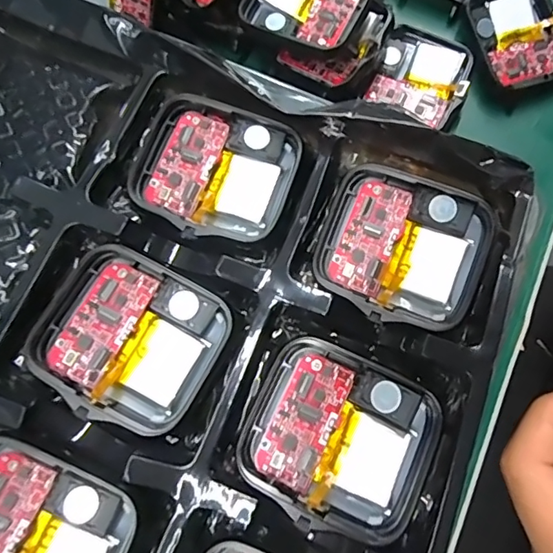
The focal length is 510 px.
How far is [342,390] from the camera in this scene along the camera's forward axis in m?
0.127

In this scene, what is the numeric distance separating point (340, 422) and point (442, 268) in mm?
46

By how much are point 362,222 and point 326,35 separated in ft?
0.257

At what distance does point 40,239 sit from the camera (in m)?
0.145

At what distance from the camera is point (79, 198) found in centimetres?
13.9

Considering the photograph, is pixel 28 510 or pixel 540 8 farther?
pixel 540 8

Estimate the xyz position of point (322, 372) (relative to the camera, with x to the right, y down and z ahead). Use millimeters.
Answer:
(12, 23, 128)

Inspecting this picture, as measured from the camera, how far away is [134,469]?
123mm

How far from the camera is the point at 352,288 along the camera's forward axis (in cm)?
13.5

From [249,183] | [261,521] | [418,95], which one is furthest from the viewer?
[418,95]

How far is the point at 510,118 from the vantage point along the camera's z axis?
0.614 ft

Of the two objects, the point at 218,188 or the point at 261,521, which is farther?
the point at 218,188

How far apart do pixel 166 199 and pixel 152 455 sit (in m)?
0.065

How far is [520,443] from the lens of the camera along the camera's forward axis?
187 millimetres

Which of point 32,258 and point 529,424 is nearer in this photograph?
point 32,258

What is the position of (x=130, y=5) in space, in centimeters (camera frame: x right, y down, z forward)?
(-5.5, -10.4, 19.3)

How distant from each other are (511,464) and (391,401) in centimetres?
9.8

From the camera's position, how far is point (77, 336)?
134 millimetres

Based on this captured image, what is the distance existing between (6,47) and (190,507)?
0.139 metres

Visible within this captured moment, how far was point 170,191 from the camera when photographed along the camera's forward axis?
143 mm

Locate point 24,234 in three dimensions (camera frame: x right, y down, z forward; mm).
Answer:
(-67, -12, 146)

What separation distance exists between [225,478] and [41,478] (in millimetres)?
42

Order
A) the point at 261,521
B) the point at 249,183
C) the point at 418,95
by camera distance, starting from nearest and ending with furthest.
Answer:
the point at 261,521 < the point at 249,183 < the point at 418,95
